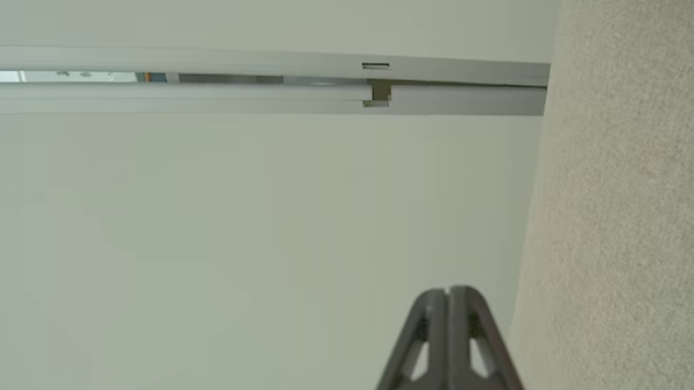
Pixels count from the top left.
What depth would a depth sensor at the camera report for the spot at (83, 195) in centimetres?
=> Approximately 82.5 cm.
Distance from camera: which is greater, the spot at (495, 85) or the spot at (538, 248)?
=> The spot at (495, 85).
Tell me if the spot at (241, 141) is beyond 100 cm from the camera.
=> No.
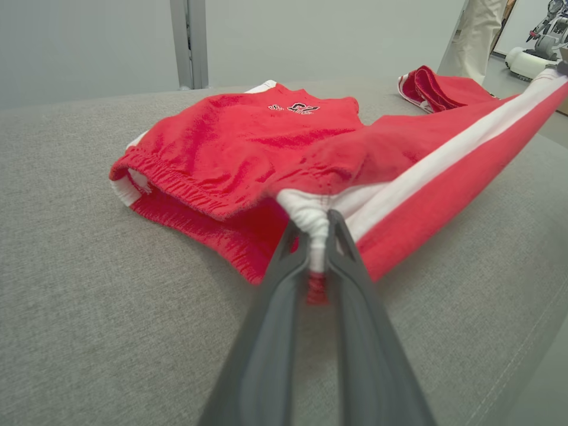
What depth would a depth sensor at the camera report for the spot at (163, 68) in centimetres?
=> Approximately 68.4 cm.
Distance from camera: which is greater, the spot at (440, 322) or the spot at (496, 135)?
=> The spot at (440, 322).
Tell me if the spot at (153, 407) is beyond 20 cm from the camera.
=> No.
